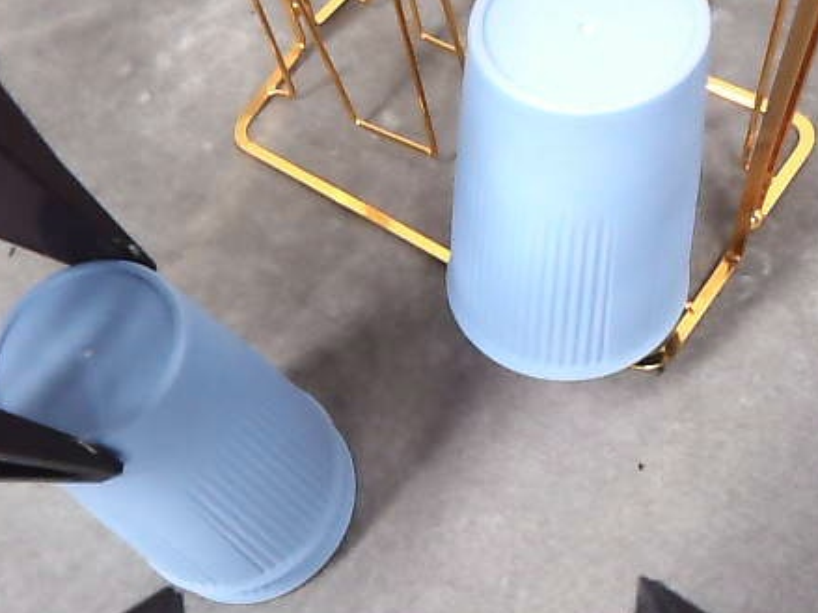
| depth to the blue ribbed cup @ x=231, y=496 (centimetres) | 24.6 |
| true width of the blue ribbed cup @ x=231, y=496 (centimetres) | 6.5 |
